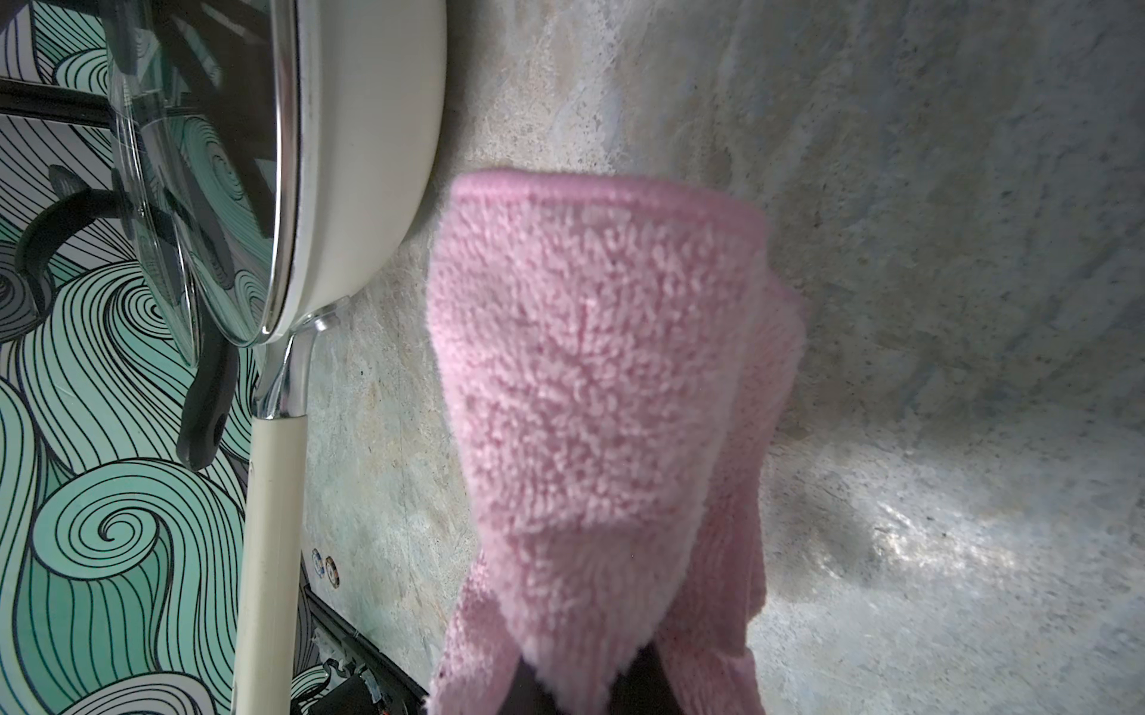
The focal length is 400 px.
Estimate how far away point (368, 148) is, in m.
0.152
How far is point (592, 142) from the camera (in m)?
0.164
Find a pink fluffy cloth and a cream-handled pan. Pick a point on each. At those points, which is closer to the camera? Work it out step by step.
Pink fluffy cloth: at (618, 321), depth ≈ 5.5 cm
Cream-handled pan: at (280, 102), depth ≈ 12.3 cm
Depths: 5.5 < 12.3
Closer: pink fluffy cloth
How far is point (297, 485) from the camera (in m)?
0.226
